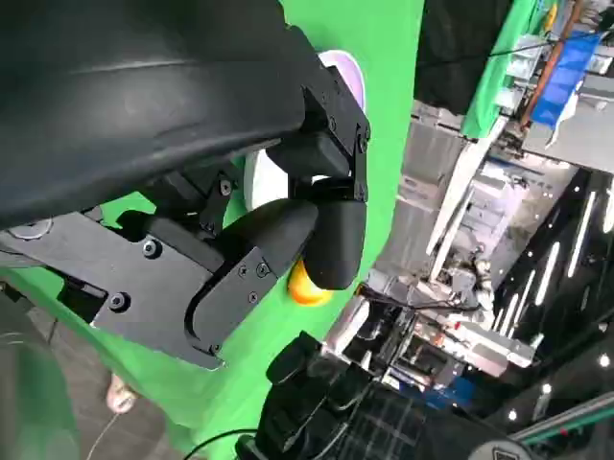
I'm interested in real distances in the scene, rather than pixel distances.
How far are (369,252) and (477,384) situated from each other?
423.5 cm

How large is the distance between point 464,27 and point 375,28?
2.142ft

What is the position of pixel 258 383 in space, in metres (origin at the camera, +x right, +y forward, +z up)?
(-0.083, 0.583, -0.237)

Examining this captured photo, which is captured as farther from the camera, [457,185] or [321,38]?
[457,185]

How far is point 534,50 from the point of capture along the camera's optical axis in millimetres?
930

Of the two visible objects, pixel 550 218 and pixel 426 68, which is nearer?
pixel 426 68

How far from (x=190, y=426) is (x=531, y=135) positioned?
1424 millimetres

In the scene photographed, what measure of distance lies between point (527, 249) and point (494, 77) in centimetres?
423.3

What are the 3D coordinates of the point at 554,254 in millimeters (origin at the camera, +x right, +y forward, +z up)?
(2745, 4253, -262)

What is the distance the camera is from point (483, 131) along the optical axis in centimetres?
112.2

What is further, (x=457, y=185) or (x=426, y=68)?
(x=457, y=185)

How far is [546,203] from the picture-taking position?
4208mm

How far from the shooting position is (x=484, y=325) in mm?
3197

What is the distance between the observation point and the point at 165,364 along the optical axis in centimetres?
33.9

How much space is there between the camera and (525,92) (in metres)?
1.06

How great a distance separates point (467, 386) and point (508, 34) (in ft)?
14.15

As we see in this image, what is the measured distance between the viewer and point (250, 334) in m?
0.48

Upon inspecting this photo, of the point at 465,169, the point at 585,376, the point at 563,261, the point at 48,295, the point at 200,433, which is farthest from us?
the point at 563,261

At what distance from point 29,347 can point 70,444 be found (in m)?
0.12

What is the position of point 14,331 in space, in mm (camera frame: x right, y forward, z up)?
(-338, 424, -114)

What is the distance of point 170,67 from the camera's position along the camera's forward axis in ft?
0.20

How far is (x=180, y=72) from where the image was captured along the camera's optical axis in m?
0.06

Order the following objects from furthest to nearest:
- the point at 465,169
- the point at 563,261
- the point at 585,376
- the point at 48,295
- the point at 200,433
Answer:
the point at 563,261, the point at 585,376, the point at 465,169, the point at 200,433, the point at 48,295
